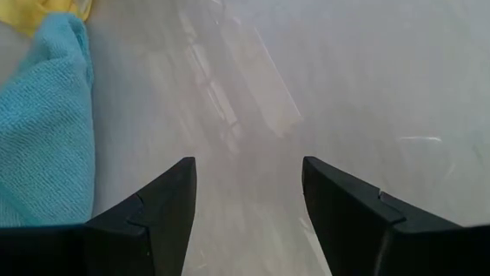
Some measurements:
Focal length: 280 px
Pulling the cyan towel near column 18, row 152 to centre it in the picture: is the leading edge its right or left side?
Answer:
right
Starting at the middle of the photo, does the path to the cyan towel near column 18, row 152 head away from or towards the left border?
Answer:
towards
